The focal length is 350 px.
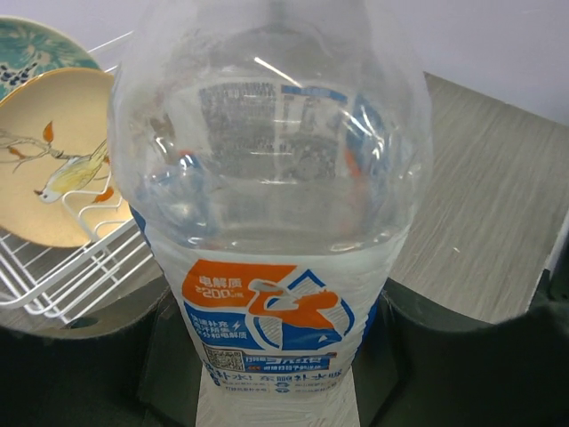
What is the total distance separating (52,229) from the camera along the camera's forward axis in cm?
38.2

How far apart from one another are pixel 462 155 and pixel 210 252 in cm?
57.3

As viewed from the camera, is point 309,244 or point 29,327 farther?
point 29,327

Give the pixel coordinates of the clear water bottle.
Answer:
[267,221]

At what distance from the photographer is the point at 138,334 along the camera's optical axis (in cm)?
7.2

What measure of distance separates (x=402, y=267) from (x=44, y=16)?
620 mm

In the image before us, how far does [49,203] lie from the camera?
1.232 ft

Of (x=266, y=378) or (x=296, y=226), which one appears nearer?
(x=296, y=226)

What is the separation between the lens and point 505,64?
24.39 inches

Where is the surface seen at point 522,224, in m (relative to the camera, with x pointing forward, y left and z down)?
(0.470, -0.322, 0.012)

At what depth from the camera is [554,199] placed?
19.51 inches

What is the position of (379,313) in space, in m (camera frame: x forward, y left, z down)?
(0.090, -0.024, 0.025)

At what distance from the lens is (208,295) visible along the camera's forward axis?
0.074 meters

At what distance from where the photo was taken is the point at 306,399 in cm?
10.8

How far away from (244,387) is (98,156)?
380mm

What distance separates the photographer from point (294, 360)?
0.090m

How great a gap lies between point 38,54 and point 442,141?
573mm

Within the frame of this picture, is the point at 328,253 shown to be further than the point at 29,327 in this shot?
No
